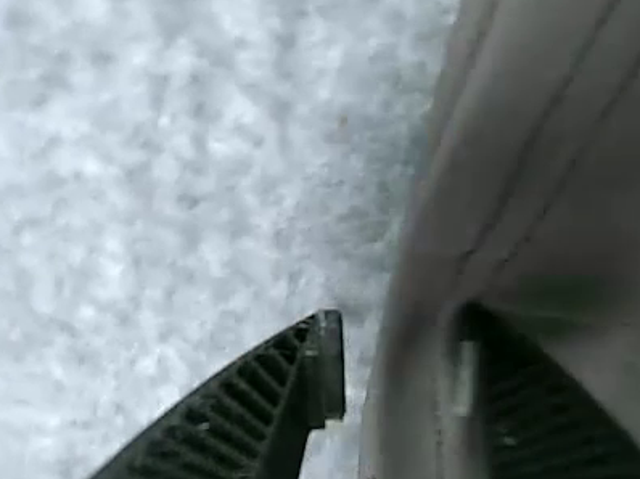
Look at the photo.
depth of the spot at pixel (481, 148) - 4.2 inches
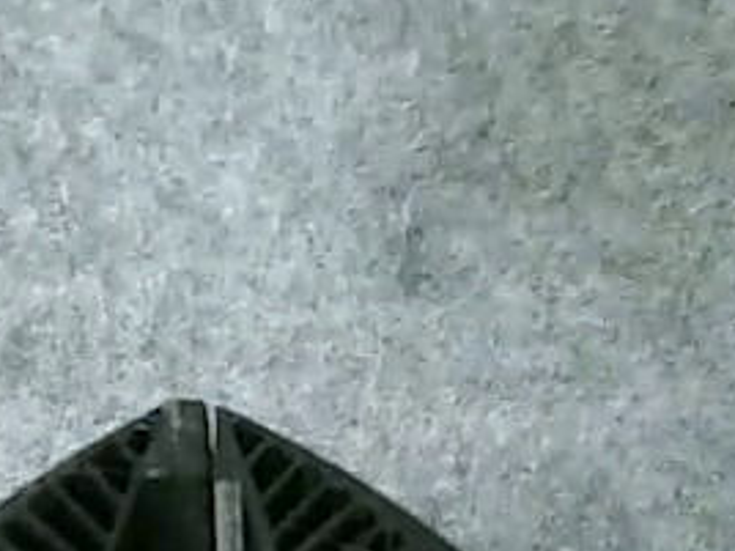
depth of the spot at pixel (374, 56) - 6.2 inches
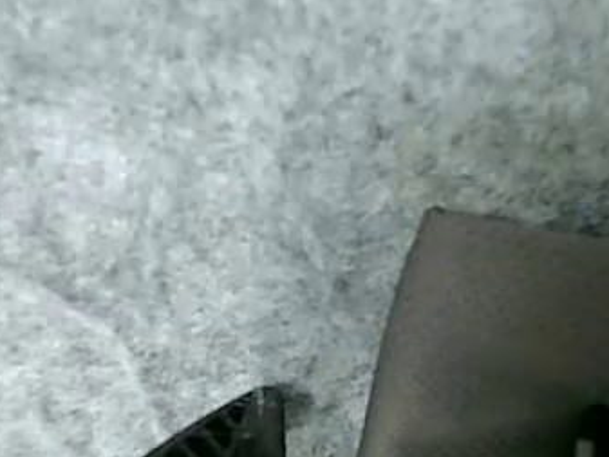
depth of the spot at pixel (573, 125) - 4.2 inches
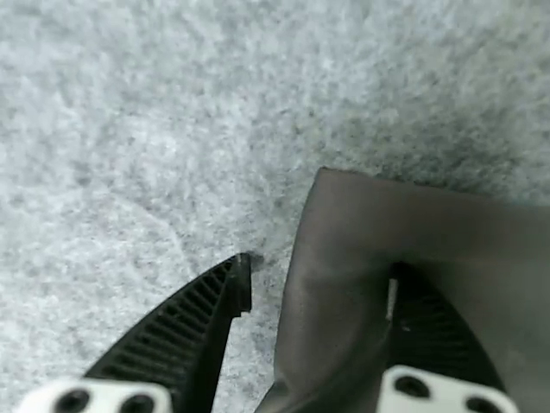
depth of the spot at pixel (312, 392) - 5.4 inches
